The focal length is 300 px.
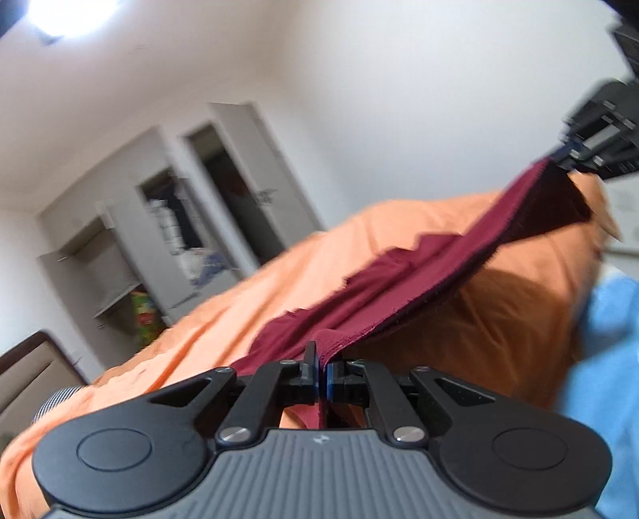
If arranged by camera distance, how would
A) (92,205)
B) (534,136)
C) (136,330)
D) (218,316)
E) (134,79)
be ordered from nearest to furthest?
(218,316) → (534,136) → (134,79) → (92,205) → (136,330)

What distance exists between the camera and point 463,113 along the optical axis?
4.800 ft

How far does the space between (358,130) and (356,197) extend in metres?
0.960

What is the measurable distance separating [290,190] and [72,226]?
8.080 feet

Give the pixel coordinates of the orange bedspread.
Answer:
(499, 319)

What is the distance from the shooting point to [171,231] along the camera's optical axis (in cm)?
290.9

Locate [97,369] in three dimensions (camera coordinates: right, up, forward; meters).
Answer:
(-2.097, -0.876, 2.130)

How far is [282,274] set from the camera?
2.985ft

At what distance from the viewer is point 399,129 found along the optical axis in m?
2.029

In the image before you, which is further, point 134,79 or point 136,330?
point 136,330

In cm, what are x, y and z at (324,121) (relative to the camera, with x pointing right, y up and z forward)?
(2.9, 156.0, 274.4)

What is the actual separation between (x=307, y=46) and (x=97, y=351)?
11.340 feet

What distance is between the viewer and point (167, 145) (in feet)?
8.673

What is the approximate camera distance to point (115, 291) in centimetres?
303.2

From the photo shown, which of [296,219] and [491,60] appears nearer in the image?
[491,60]

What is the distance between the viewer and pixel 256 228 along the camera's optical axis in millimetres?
3726

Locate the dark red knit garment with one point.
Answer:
[399, 288]

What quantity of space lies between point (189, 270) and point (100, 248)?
1363 millimetres

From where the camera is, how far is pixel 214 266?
9.902ft
